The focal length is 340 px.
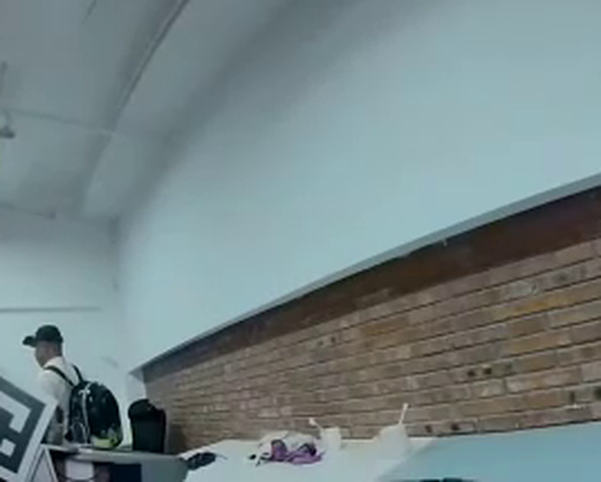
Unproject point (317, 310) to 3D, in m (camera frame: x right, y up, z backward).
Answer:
(0.065, -0.297, -1.489)

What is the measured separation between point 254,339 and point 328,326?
1.942 feet

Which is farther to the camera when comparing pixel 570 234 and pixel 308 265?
pixel 308 265

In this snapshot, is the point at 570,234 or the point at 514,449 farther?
the point at 570,234

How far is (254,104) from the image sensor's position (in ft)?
6.226

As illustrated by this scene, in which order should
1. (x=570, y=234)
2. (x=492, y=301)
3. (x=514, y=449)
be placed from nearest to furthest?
(x=514, y=449) < (x=570, y=234) < (x=492, y=301)

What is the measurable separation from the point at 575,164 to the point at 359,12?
1.145 m

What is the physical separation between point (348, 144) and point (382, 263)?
459 millimetres

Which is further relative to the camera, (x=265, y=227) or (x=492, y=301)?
(x=265, y=227)

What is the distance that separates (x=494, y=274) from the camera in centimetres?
90.0

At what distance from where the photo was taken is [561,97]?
710mm

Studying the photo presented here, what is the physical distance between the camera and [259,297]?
1633 mm

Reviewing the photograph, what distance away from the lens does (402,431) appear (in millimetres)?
881

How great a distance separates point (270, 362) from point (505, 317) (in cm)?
123.3

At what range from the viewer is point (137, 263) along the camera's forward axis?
331.1 cm

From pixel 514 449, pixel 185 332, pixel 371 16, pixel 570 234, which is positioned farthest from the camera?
pixel 185 332

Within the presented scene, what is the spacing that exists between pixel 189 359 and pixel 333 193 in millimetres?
1871

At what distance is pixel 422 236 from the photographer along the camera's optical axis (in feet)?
3.229

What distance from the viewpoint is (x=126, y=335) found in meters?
3.645

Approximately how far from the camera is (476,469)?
1.947ft

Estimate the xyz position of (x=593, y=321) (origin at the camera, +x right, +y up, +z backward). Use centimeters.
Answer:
(74.9, -18.6, -64.7)

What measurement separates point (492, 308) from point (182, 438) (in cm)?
282.7

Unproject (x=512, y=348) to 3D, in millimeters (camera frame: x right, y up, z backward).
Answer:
(598, -302, -814)
